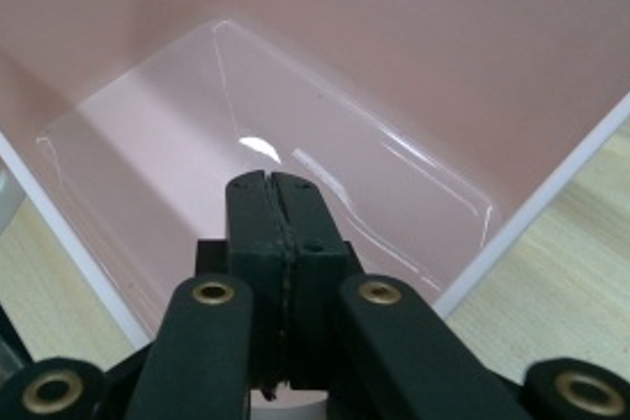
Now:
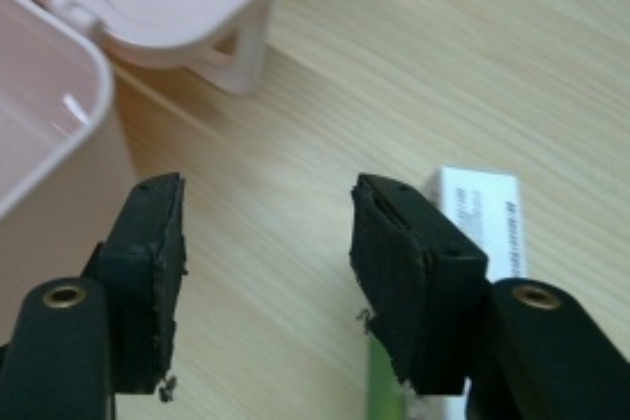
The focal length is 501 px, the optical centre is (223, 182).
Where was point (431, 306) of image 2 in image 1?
on the gripper
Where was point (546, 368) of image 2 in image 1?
on the gripper
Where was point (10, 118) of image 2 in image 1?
[318, 96]
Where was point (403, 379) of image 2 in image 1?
on the gripper
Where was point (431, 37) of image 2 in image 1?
out of view
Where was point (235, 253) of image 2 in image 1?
out of view
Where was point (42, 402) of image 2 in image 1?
on the gripper
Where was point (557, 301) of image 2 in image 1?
on the gripper
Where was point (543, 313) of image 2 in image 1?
on the gripper
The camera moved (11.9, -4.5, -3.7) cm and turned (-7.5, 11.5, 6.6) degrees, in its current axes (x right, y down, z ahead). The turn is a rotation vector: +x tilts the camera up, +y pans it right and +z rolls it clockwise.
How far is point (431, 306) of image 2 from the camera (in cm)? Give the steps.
Same point in image 1: it moves with the camera, so can't triangulate
Depth ~ 7.3 cm
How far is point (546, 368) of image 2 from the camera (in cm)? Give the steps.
Same point in image 1: it moves with the camera, so can't triangulate
Depth ~ 5.5 cm
